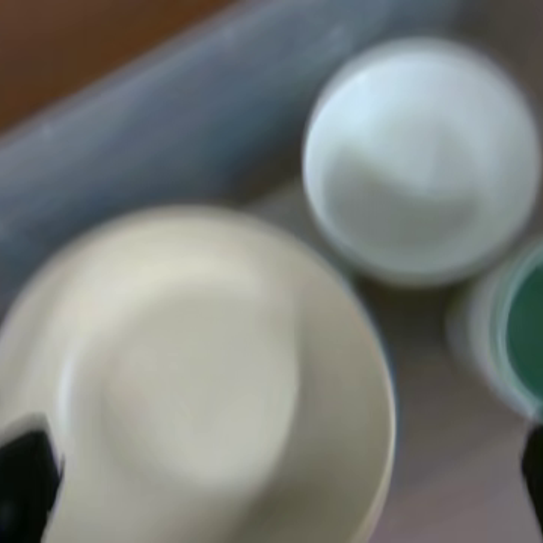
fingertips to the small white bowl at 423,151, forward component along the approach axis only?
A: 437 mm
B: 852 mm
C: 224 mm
C
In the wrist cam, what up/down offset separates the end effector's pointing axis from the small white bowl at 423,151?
up 8 mm
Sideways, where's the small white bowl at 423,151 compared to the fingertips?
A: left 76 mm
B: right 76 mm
B
